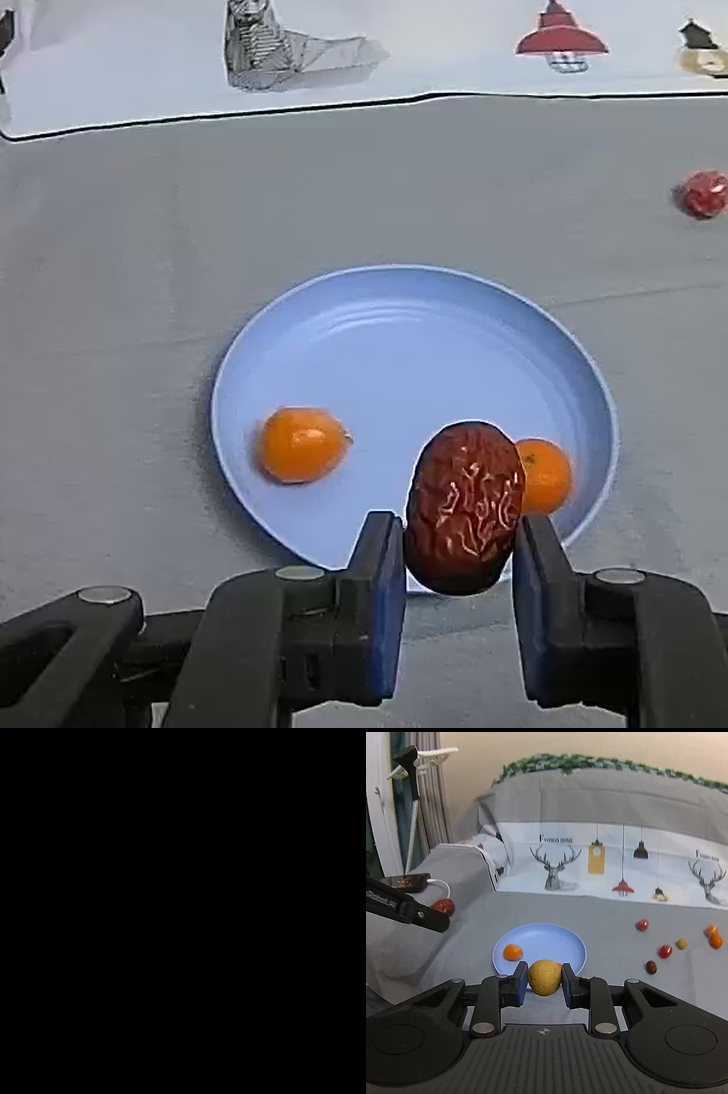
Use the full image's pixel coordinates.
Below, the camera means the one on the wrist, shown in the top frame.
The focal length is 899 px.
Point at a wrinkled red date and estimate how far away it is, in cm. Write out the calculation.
Position in the image: (466, 523)
Endpoints: (408, 500), (520, 516)
Size in pixels = √((520 − 408)² + (516 − 500)²) = 113 px
True size ≈ 1.9 cm
Distance = focal length × true size / size in pixels = 899 × 1.9 / 113 = 15.1 cm
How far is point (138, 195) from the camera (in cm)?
54.9
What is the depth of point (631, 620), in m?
0.10
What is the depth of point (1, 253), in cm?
49.6
